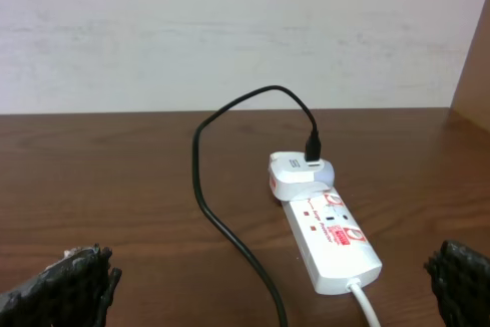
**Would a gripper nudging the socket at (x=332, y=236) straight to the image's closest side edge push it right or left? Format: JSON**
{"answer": "right"}

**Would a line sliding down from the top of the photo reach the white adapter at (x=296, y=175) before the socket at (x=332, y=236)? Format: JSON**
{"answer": "yes"}

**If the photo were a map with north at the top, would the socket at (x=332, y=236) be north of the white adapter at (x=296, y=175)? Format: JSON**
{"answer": "no"}

